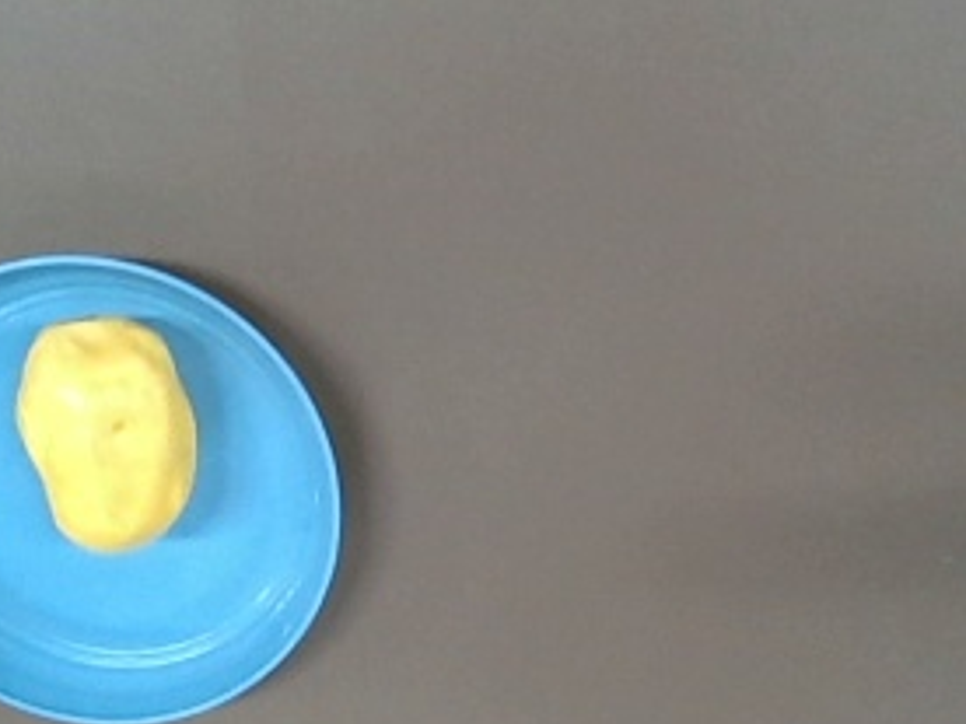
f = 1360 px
Longest visible extent of the yellow potato seen at (103, 410)?
Roughly 8.6 cm

Width across the yellow potato seen at (103, 410), please.
Roughly 6.0 cm

what depth is the blue plate seen at (141, 638) at
Roughly 57.0 cm

